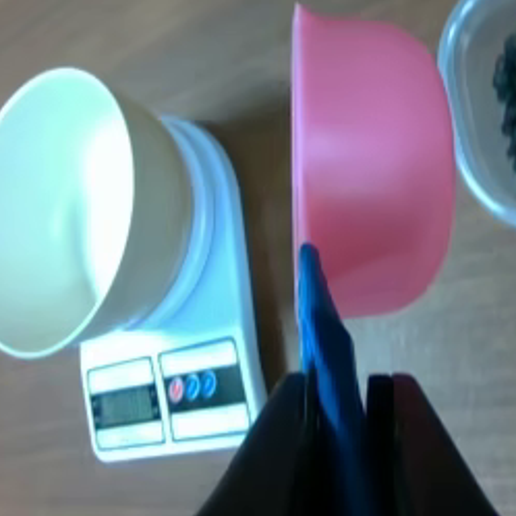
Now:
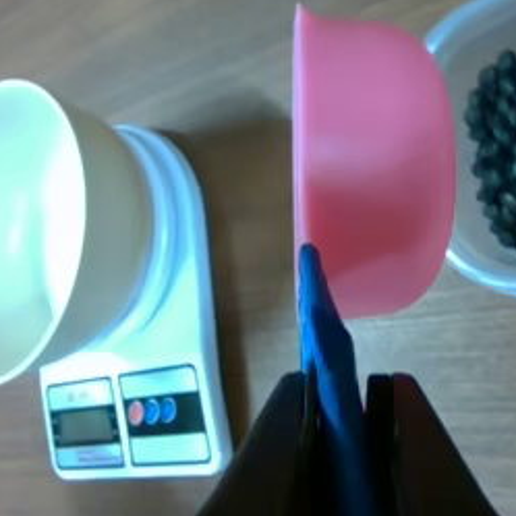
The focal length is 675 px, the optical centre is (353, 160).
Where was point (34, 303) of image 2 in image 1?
[76, 287]
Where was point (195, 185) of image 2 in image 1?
[231, 171]
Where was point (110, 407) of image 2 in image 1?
[151, 386]
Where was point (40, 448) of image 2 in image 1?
[79, 434]
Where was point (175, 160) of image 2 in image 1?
[212, 148]
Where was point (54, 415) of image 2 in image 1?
[94, 398]
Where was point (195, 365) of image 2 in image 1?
[235, 338]
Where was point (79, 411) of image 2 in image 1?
[119, 392]
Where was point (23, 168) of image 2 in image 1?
[66, 159]
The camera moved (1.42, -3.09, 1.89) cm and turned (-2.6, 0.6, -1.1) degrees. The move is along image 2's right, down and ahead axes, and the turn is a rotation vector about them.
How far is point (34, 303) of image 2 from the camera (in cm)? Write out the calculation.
Match in image 1: (76, 287)
Lens distortion: small
Without the rotation = (76, 287) rotated by (2.6, -0.6, 1.1) degrees = (68, 251)
Disparity in y = 251 - 303 = -52 px
Pixels from centre = 251 - 160 = 91 px
Depth = (focal length * move down - pixels from centre * move ahead) / disparity = (675 * (-3.09) - 91 * 1.89) / (-52) = (-2085.75 - 171.99) / (-52) = -2257.74 / (-52) = 43.4 cm
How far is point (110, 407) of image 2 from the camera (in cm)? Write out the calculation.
Match in image 1: (151, 386)
Lens distortion: small
Without the rotation = (151, 386) rotated by (2.6, -0.6, 1.1) degrees = (142, 349)
Disparity in y = 349 - 407 = -58 px
Pixels from centre = 349 - 160 = 189 px
Depth = (focal length * move down - pixels from centre * move ahead) / disparity = (675 * (-3.09) - 189 * 1.89) / (-58) = (-2085.75 - 357.21) / (-58) = -2442.96 / (-58) = 42.1 cm
